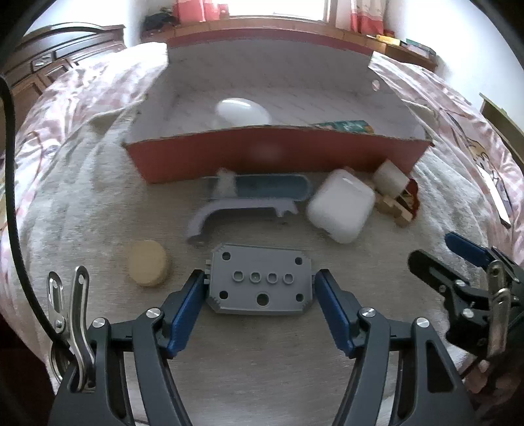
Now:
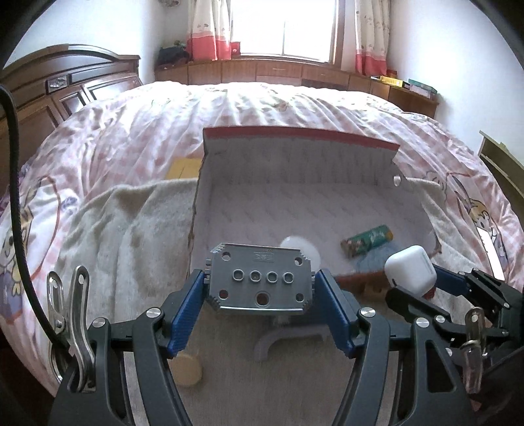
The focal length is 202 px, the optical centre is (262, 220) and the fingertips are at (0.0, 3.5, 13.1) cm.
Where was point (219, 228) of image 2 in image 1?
[177, 123]
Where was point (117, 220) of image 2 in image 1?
[87, 140]
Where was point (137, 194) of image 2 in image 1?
[108, 116]
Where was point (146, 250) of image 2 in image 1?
[108, 154]
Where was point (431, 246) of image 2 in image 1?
[420, 136]
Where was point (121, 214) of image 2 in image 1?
[92, 135]
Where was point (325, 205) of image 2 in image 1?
[293, 101]
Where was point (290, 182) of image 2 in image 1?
[256, 86]
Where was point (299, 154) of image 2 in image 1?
[263, 58]
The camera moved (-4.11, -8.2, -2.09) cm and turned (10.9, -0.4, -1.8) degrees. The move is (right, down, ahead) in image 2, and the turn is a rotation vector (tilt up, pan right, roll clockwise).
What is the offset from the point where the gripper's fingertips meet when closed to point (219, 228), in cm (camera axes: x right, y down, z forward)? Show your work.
Match in image 1: (177, 123)
Lens distortion: too large to triangulate
Estimated depth ≈ 23.1 cm
Right of the camera = (x - centre x) · depth / focal length = (219 - 262) · 23.1 / 202 = -4.9 cm
Down from the camera = (y - centre y) · depth / focal length = (228 - 220) · 23.1 / 202 = 0.9 cm
From the fingertips = (right, down, depth) - fingertips = (-4.9, 0.9, 23.1) - (0.0, 3.5, 13.1) = (-4.9, -2.6, 10.0) cm
Between the fingers? no
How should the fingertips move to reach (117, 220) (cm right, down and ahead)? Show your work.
Match in image 1: (87, 140)
Lens distortion: too large to triangulate
Estimated depth ≈ 22.6 cm
Right of the camera ≈ -19.9 cm
Down from the camera ≈ 0.0 cm
From the fingertips = (right, down, depth) - fingertips = (-19.9, 0.0, 22.6) - (0.0, 3.5, 13.1) = (-19.9, -3.5, 9.5) cm
Between the fingers? no
